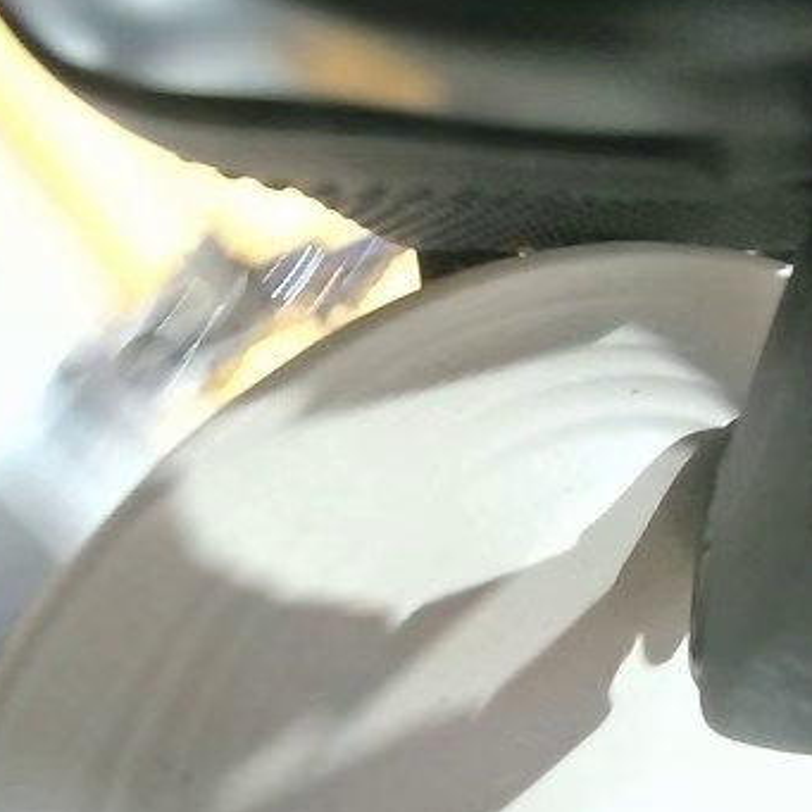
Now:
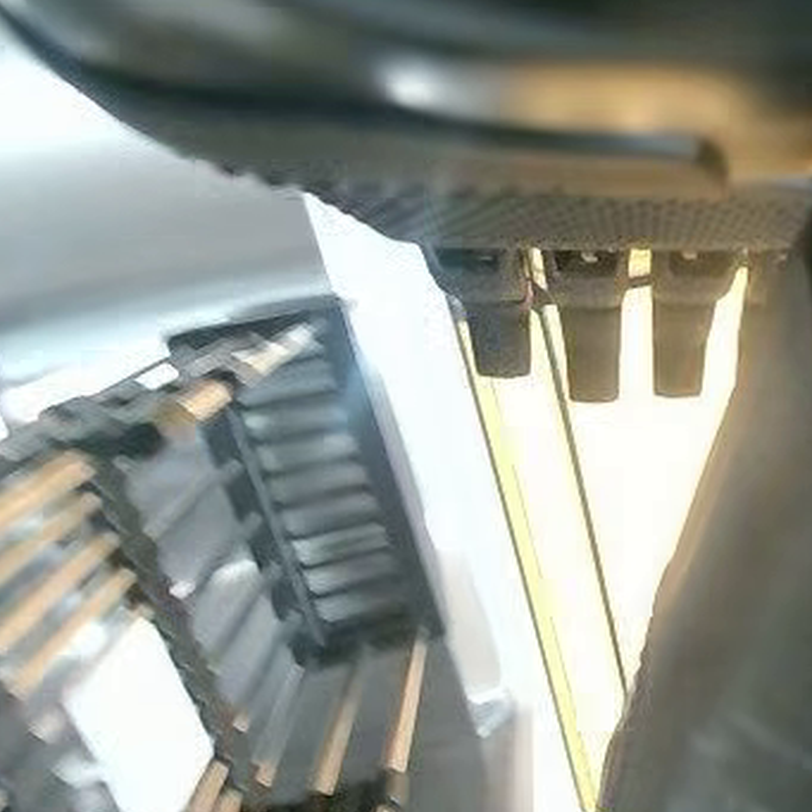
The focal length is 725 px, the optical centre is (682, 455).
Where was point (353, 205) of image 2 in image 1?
on the gripper
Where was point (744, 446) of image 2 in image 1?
moved
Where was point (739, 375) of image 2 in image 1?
moved
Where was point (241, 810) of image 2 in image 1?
out of view
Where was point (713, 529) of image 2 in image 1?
moved
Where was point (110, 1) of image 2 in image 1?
on the gripper
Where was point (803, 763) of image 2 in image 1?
on the gripper
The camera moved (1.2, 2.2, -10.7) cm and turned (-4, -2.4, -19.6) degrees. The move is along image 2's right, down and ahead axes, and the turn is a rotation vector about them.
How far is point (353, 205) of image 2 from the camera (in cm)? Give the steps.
In image 1: it moves with the camera, so can't triangulate
Estimated depth ~ 7.2 cm
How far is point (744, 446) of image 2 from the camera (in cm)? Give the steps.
In image 1: it moved, so can't triangulate
Estimated depth ~ 6.2 cm
